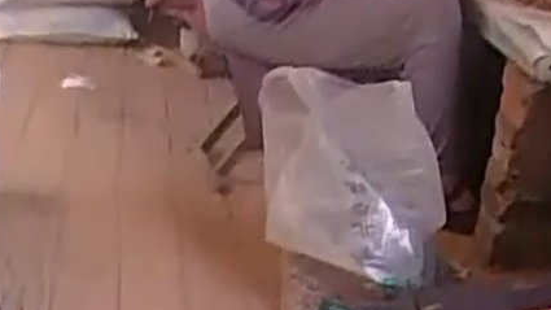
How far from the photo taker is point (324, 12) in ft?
6.48

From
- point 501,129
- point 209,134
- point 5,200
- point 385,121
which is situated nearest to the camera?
point 385,121

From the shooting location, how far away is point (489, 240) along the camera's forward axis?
1818 millimetres

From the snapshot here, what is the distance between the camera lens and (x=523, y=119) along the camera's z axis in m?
1.74

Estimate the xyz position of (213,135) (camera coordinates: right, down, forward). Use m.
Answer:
(-0.154, -0.048, 2.308)

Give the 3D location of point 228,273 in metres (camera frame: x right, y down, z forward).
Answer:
(-0.088, 0.223, 1.751)

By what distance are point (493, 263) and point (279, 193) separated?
496mm

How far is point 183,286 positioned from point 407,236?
44.1cm

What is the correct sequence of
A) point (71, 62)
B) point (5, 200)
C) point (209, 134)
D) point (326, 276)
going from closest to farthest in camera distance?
point (326, 276) → point (5, 200) → point (209, 134) → point (71, 62)

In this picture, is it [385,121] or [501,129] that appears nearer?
[385,121]

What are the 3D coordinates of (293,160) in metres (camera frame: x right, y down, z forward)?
(0.032, 0.009, 1.599)

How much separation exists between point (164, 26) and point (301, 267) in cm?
135.2

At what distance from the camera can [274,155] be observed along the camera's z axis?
1627mm

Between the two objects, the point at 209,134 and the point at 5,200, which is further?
the point at 209,134

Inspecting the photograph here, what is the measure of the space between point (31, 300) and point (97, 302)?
112 mm

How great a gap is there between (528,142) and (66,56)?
1576 millimetres

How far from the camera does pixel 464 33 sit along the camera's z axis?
1.96m

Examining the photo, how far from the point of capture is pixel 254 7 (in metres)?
1.88

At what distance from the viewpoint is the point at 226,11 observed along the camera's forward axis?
1.90 m

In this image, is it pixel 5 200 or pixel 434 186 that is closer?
pixel 434 186

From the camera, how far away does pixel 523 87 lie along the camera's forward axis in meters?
1.70

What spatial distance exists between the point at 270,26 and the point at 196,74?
889 millimetres

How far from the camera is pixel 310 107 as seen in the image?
5.295ft
